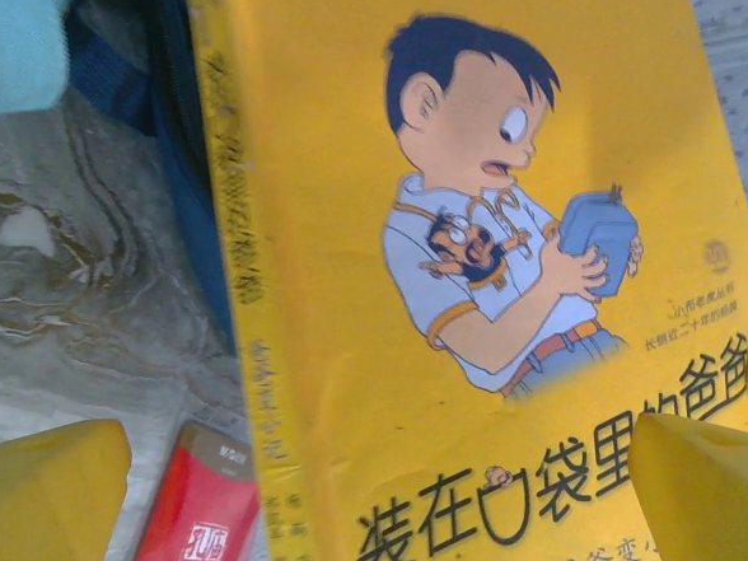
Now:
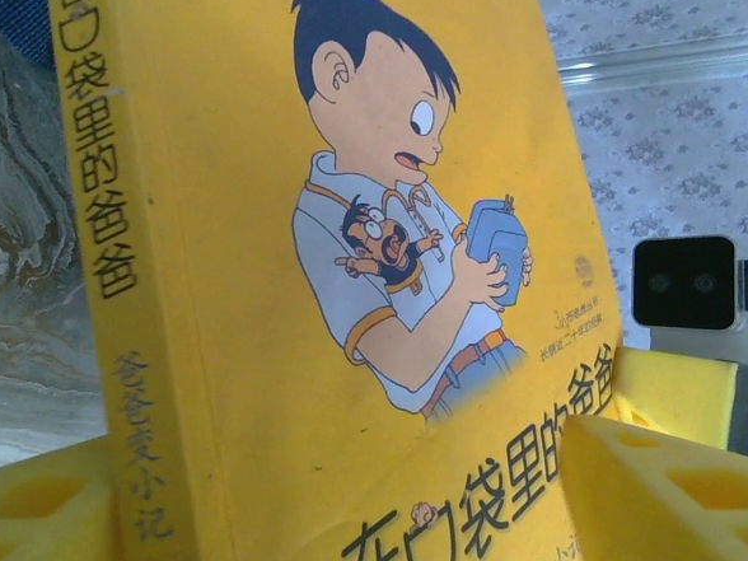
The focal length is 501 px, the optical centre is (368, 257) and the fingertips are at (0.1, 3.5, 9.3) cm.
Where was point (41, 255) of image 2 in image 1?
[112, 265]
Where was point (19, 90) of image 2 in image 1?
[91, 135]
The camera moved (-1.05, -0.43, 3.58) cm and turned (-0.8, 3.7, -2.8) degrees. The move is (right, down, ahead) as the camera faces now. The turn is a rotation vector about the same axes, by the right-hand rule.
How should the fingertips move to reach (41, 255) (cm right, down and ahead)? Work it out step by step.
In image 1: (112, 265)
Lens distortion: small
Corrected for the turn = (112, 265) rotated by (0.8, -3.7, 2.8) degrees = (70, 244)
Parallax in x = 70 - 41 = 29 px
Pixels from centre = 70 - 368 = -298 px
Depth = (focal length · move right - pixels from centre · move ahead) / parallax = (501 · (-1.05) - (-298) · 3.58) / 29 = (-526.05 - (-1066.84)) / 29 = 540.79 / 29 = 18.6 cm
Right of the camera ≈ -12.4 cm
Down from the camera ≈ -0.1 cm
From the fingertips = (right, down, depth) - fingertips = (-12.4, -0.1, 18.6) - (0.1, 3.5, 9.3) = (-12.5, -3.6, 9.3) cm
Between the fingers? no
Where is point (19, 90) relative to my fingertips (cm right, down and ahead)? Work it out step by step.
In image 1: (91, 135)
Lens distortion: small
Corrected for the turn = (91, 135) rotated by (0.8, -3.7, 2.8) degrees = (53, 108)
Parallax in x = 53 - 19 = 34 px
Pixels from centre = 53 - 368 = -315 px
Depth = (focal length · move right - pixels from centre · move ahead) / parallax = (501 · (-1.05) - (-315) · 3.58) / 34 = (-526.05 - (-1127.7)) / 34 = 601.65 / 34 = 17.7 cm
Right of the camera ≈ -12.5 cm
Down from the camera ≈ -6.0 cm
From the fingertips = (right, down, depth) - fingertips = (-12.5, -6.0, 17.7) - (0.1, 3.5, 9.3) = (-12.6, -9.5, 8.4) cm
Between the fingers? no
